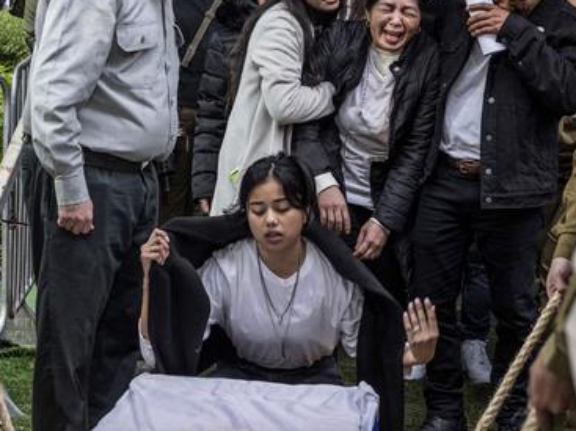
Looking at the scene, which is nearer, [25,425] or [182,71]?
[25,425]

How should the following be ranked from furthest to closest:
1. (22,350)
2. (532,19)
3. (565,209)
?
(22,350)
(532,19)
(565,209)

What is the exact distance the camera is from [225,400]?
497cm

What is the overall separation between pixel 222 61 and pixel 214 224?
132cm

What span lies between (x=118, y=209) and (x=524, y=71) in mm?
1631

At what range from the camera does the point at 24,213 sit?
7.27m

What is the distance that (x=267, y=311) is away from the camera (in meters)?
5.42

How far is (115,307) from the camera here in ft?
17.3

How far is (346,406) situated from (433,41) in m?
1.69

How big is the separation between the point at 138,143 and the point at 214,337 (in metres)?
0.94

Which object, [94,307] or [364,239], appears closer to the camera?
[94,307]

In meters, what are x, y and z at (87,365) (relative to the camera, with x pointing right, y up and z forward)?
(-0.68, -0.51, 5.09)

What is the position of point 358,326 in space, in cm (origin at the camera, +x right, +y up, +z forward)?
(25, -40, 540)

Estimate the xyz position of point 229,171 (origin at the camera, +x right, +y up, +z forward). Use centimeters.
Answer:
(-23, 17, 593)

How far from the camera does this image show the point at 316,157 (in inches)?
231

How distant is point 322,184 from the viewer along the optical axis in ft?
19.2

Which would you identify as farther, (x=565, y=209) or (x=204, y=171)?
(x=204, y=171)

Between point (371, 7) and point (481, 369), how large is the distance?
69.7 inches

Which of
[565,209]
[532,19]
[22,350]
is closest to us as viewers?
[565,209]

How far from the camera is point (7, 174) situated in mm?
5837

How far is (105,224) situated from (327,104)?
1.26 metres

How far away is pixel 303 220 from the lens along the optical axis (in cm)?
543

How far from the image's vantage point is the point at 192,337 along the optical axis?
531 centimetres
